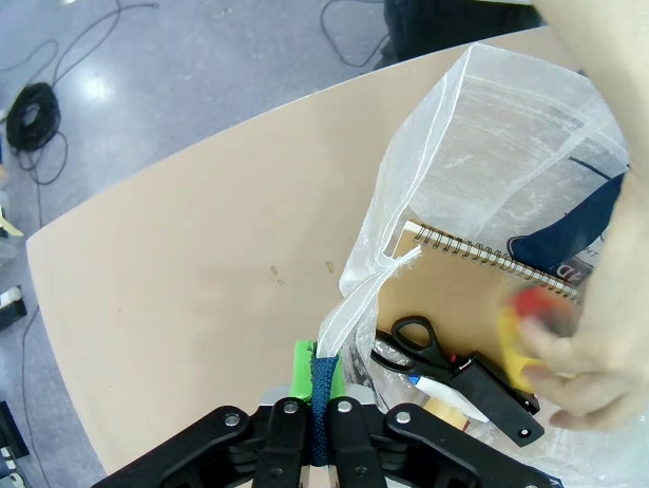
Query: Please give distance of point (138, 428) from point (59, 362).
(a) 13.8 cm (b) 22.9 cm (c) 62.9 cm (d) 37.9 cm
Result: a
Query: How much farther from the viewer is point (59, 362) than point (401, 360)?
(a) 19.9 cm (b) 5.3 cm (c) 2.7 cm (d) 10.2 cm
Result: b
Query: Quick one: depth of point (15, 60)?
(a) 1251.7 cm (b) 298.6 cm (c) 611.3 cm (d) 145.8 cm
Result: d
Query: What's the depth to point (57, 338)?
(a) 13.3 cm (b) 22.9 cm (c) 39.2 cm
Result: c
Query: I want the one farther from the camera, point (117, 177) or point (138, 428).
(a) point (117, 177) (b) point (138, 428)
Result: a
Query: What's the camera depth reading for point (163, 190)?
(a) 21.5 cm (b) 6.1 cm (c) 40.5 cm (d) 11.5 cm
Result: c
Query: What's the 3D distance point (163, 190) to point (57, 338)?
(a) 23.7 cm (b) 88.9 cm (c) 57.3 cm (d) 36.9 cm
Result: a
